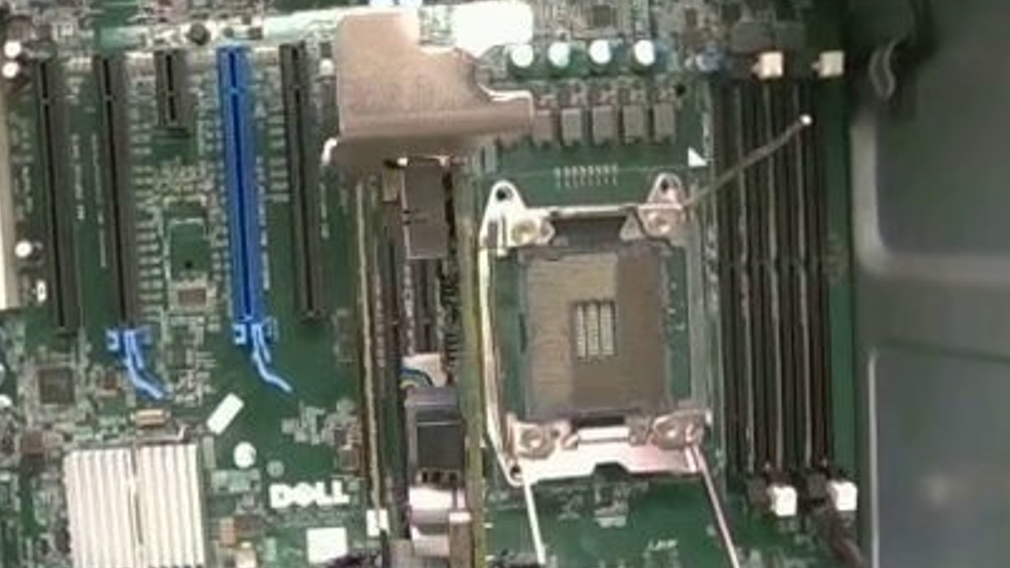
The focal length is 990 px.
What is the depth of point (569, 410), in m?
0.334
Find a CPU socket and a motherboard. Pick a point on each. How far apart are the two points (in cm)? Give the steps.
CPU socket: pixel (574, 285), depth ≈ 33.4 cm
Motherboard: pixel (212, 192), depth ≈ 33.0 cm
Offset across the image ≈ 12.5 cm
Depth offset = 33.4 - 33.0 = 0.4 cm
Total distance = √(offset across the image² + depth offset²) = √(12.5² + 0.4²) = 12.5 cm
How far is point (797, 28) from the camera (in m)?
0.331
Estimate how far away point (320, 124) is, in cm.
32.8
